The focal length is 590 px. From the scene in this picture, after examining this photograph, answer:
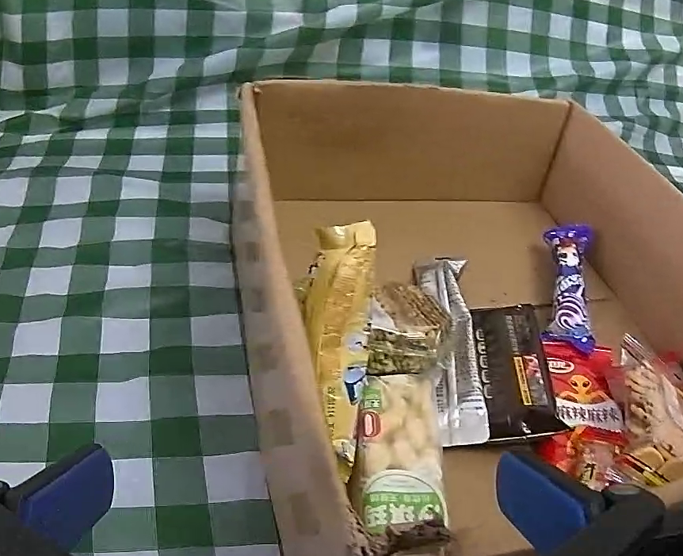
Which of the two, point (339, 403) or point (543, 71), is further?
point (543, 71)

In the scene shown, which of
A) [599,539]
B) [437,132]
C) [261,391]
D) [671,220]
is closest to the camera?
[599,539]

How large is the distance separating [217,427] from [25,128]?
43.6 cm

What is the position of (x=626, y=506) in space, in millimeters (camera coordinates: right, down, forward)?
(45, 35, 80)

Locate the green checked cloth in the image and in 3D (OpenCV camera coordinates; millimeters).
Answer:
[45, 295], at (-216, 11, 393)

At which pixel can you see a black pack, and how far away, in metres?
[513, 381], 0.324 metres

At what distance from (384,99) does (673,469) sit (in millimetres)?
321

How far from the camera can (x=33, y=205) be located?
471 millimetres

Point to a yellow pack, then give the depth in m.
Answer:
(339,301), 0.273 m

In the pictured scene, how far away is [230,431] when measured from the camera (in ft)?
1.095

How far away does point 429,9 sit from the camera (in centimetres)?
64.5

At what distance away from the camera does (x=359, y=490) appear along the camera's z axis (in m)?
0.250

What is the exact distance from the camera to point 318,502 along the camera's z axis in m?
0.186

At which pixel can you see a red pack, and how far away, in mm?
[579, 398], 332 mm

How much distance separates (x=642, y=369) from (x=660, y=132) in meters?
0.574

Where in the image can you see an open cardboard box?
(402,136)

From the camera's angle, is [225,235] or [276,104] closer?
[276,104]

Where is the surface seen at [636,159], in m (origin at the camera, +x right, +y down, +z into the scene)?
(0.225, -0.091, 0.403)

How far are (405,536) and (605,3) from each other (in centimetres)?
76.9

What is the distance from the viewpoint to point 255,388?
33.3 centimetres

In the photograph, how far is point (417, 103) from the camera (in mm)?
440

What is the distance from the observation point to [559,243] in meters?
0.426

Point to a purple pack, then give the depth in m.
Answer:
[569,278], 0.399 m
